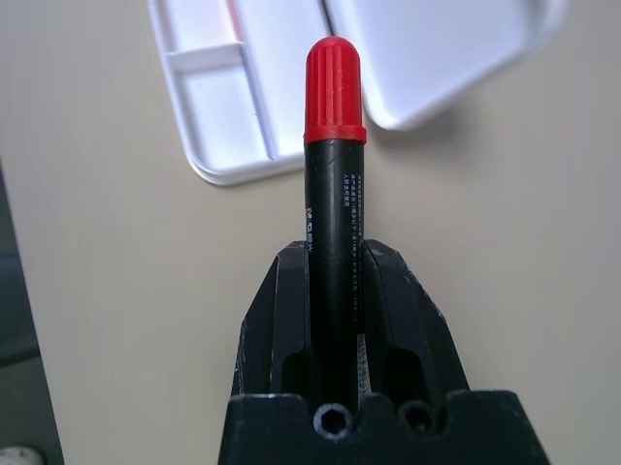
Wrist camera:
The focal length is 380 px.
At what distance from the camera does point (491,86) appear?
8.7 inches from the camera.
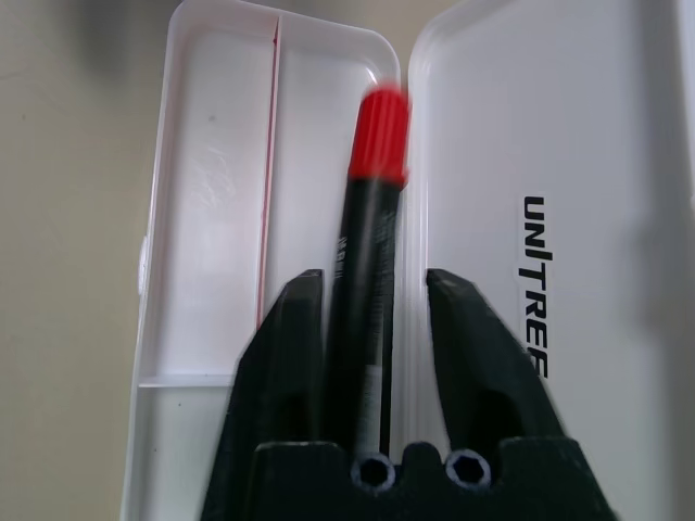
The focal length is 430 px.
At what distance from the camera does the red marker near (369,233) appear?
4.6 inches from the camera.
